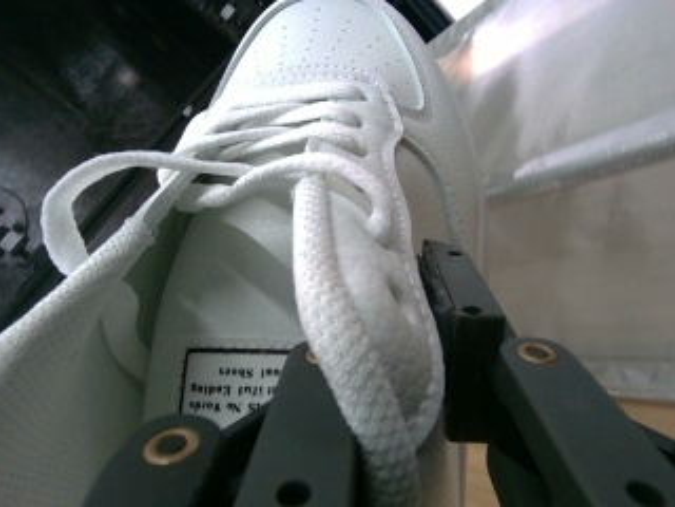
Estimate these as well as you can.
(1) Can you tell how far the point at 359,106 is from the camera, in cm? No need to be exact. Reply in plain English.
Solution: In camera coordinates, the point at 359,106 has a depth of 13 cm.
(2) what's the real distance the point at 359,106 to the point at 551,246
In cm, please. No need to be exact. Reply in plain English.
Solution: The actual distance between the point at 359,106 and the point at 551,246 is close to 36 cm.
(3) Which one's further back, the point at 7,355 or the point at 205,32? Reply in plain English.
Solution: Comparing the point at 205,32 and the point at 7,355, the more distant object is the point at 205,32.
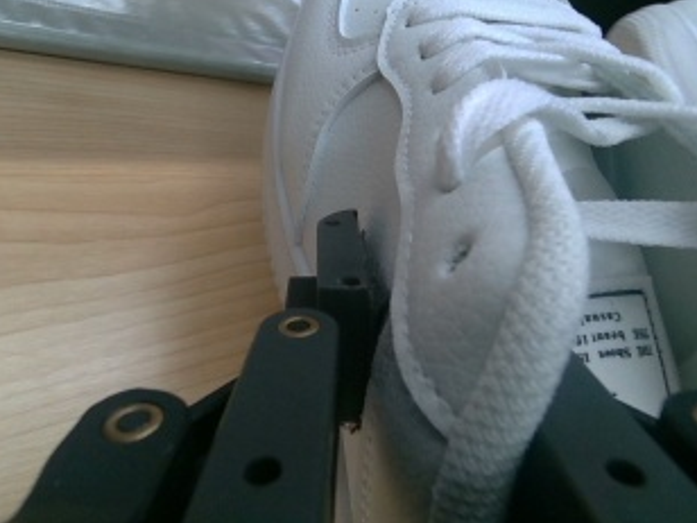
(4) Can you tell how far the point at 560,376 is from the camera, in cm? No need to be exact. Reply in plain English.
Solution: In camera coordinates, the point at 560,376 has a depth of 6 cm.
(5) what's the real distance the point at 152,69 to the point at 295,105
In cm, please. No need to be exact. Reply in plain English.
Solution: The actual distance between the point at 152,69 and the point at 295,105 is close to 12 cm.
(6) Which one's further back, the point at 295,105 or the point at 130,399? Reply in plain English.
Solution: Comparing the point at 130,399 and the point at 295,105, the more distant object is the point at 295,105.
